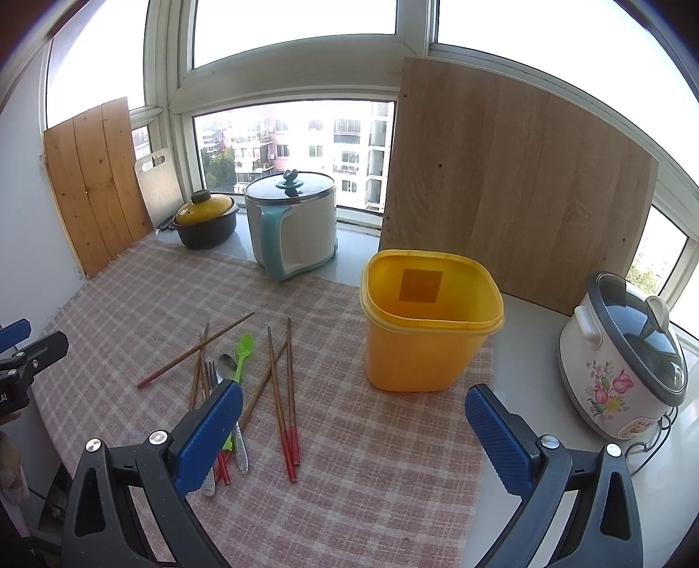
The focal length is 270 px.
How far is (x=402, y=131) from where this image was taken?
402 millimetres

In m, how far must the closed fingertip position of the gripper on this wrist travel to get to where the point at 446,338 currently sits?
0.13

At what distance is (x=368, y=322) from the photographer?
0.26 metres

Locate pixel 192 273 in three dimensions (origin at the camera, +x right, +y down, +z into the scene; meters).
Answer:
(-0.332, -0.064, 0.486)

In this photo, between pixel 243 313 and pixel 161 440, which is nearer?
pixel 161 440

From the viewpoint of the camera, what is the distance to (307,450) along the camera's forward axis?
265 mm

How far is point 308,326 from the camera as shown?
400 mm

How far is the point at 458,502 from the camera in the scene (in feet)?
0.70

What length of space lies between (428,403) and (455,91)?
493mm

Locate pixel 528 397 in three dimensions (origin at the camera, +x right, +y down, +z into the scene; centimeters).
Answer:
(25.7, 13.6, 31.1)

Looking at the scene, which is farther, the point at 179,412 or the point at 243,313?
the point at 243,313

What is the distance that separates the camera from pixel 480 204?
419 mm

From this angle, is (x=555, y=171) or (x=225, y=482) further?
(x=555, y=171)

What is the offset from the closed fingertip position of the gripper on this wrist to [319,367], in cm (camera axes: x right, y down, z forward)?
(-4.4, 4.8, 22.0)

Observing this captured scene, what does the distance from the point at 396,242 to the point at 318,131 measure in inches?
13.41

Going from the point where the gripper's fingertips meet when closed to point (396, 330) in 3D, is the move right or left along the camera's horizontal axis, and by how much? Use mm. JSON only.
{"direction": "right", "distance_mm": 37}

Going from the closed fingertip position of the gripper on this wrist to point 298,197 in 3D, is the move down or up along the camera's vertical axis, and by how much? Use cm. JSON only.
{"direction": "up", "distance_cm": 20.3}

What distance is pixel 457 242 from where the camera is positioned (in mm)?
473

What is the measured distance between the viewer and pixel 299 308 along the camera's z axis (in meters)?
0.42

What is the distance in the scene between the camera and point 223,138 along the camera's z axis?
627 millimetres

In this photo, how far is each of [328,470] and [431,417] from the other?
0.455 ft

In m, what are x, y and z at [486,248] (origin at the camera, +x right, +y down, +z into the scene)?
(0.256, -0.104, 0.456)

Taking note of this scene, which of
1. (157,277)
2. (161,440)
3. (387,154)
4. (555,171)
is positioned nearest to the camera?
(161,440)

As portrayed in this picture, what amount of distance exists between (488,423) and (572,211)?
489 mm

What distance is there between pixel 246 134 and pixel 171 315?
1.761 ft

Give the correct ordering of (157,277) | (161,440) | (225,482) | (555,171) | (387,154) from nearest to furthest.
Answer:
(161,440), (225,482), (555,171), (157,277), (387,154)

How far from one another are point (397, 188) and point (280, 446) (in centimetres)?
45.5
